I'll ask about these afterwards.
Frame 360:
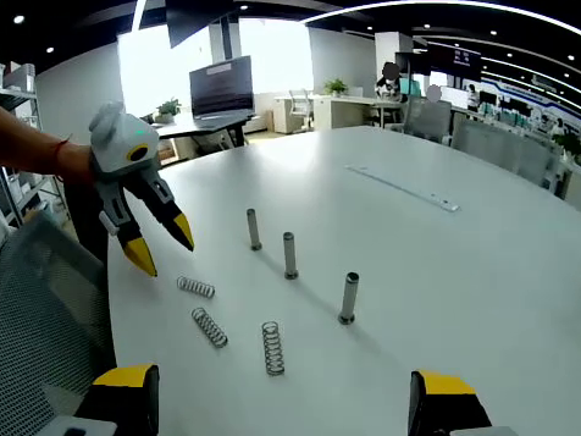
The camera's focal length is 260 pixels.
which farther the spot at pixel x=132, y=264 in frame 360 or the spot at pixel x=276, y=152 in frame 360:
spot at pixel x=276, y=152 in frame 360
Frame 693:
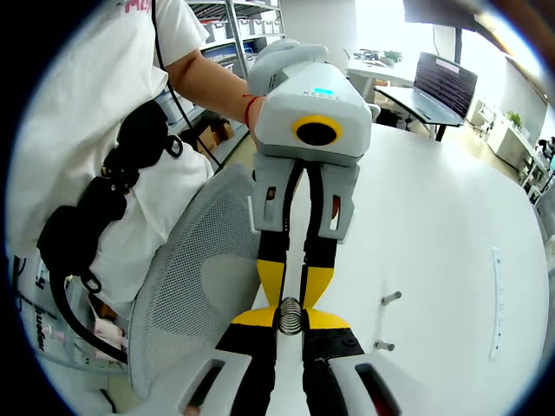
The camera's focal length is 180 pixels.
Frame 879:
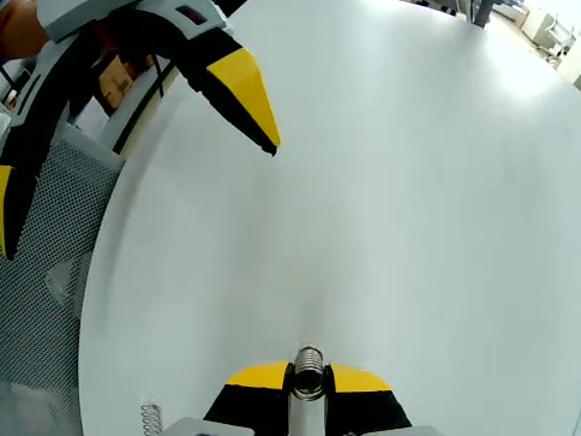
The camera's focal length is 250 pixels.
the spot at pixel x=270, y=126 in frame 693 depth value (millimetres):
95
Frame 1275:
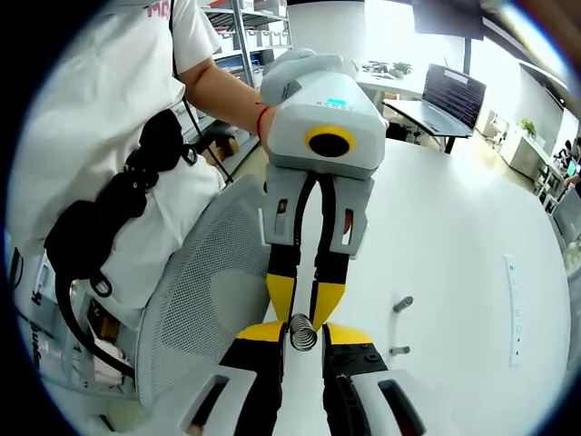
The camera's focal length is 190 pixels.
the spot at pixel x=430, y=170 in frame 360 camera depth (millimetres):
634
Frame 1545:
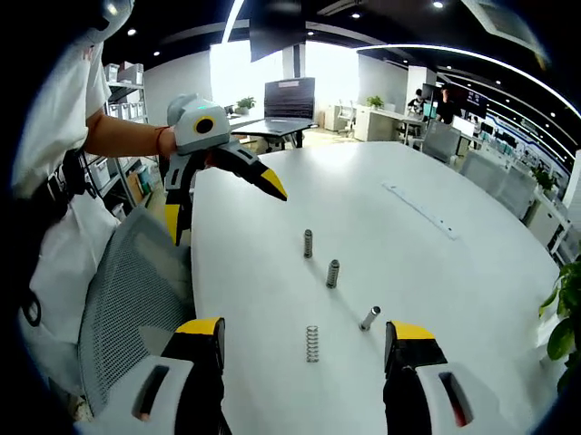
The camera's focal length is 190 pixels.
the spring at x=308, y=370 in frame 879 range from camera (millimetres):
93
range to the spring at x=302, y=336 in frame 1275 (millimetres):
99
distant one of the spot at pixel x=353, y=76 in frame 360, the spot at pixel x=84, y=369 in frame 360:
spot at pixel x=353, y=76 in frame 360
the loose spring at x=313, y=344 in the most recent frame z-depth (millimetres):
231
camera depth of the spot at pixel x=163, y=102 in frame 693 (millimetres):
832
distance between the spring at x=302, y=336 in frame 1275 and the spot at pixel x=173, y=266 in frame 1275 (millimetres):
225
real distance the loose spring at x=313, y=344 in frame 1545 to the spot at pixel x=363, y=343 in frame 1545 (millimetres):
72
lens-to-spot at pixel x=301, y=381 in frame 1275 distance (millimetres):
237
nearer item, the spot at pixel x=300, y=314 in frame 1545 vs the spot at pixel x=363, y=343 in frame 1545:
spot at pixel x=363, y=343 in frame 1545
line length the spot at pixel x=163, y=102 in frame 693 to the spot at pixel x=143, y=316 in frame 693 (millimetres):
1301
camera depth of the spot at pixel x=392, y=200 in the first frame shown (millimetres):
475
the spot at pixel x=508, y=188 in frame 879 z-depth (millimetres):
174
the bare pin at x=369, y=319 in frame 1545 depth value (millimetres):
221
